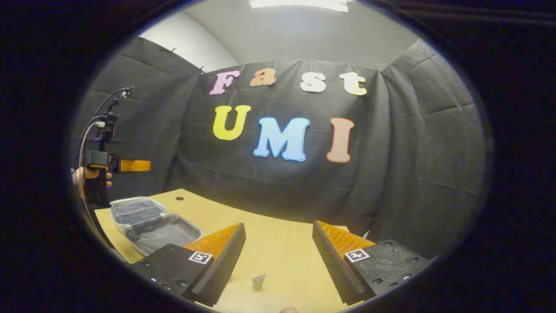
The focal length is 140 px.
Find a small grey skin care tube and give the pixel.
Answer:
(259,282)

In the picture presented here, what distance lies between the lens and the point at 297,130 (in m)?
0.831

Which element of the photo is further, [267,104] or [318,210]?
[267,104]

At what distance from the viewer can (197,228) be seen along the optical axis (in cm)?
40.4

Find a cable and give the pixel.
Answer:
[97,123]

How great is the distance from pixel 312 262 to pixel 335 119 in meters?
0.862

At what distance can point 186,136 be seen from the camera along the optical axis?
103.3 centimetres

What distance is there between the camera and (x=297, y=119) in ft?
2.737

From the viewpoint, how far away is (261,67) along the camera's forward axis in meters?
0.928

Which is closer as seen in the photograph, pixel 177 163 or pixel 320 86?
pixel 320 86

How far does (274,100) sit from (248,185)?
2.236ft

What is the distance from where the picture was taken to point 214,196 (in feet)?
3.090

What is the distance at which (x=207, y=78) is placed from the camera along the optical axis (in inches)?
41.74

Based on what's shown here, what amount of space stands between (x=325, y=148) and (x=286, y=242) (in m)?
0.613

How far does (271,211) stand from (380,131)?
92.5 centimetres

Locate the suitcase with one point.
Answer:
(152, 224)

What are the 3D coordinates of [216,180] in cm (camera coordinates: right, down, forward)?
(-46.3, 17.1, 94.3)

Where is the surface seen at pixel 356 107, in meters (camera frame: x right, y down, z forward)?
(0.517, -0.396, 0.750)

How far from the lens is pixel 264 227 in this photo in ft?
2.002

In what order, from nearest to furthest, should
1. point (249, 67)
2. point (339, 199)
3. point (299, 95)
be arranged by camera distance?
1. point (339, 199)
2. point (299, 95)
3. point (249, 67)
